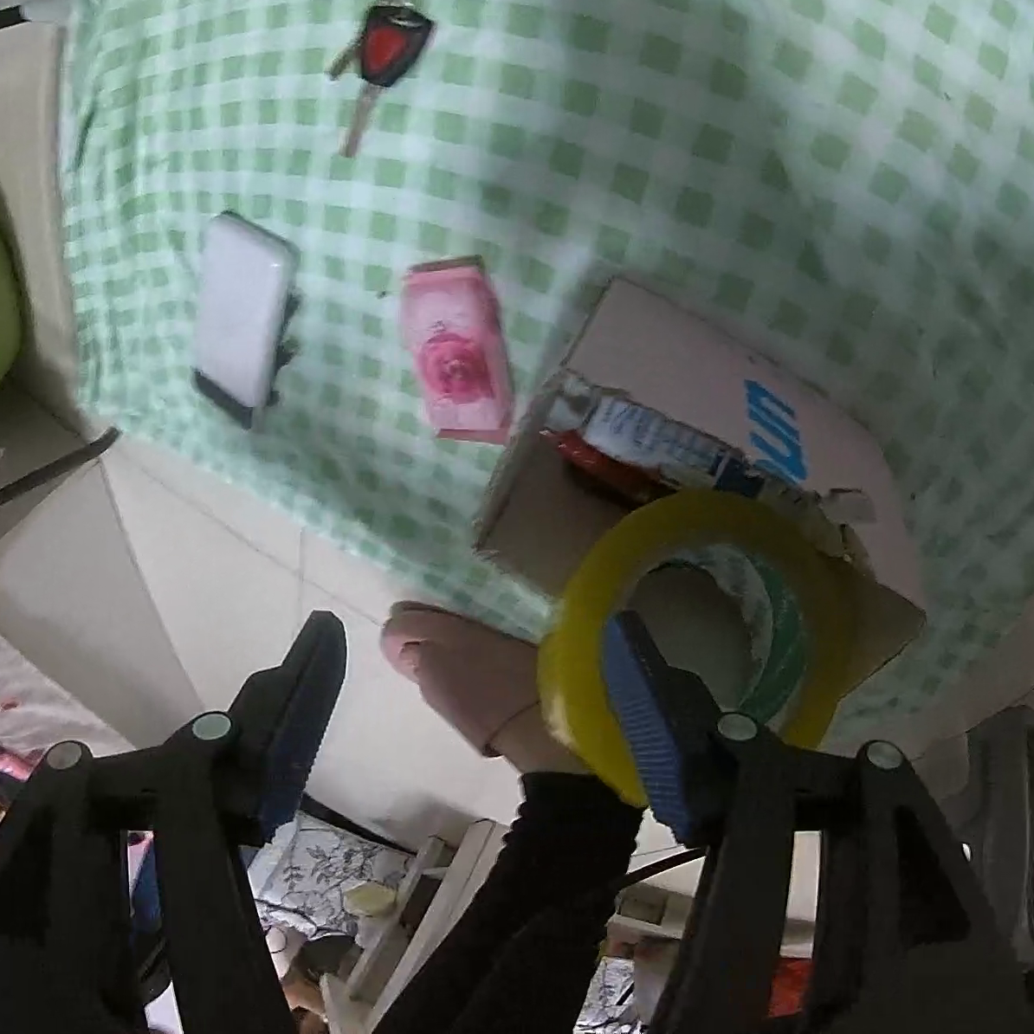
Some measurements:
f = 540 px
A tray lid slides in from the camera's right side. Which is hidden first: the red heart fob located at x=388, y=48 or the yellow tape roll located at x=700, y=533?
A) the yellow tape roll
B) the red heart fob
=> A) the yellow tape roll
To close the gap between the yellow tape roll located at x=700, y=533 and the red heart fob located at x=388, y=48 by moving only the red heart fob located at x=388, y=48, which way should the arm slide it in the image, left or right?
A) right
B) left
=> A) right
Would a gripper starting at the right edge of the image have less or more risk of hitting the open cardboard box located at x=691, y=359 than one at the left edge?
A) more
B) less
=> A) more
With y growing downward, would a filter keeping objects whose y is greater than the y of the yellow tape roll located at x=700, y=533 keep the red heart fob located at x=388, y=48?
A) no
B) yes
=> A) no
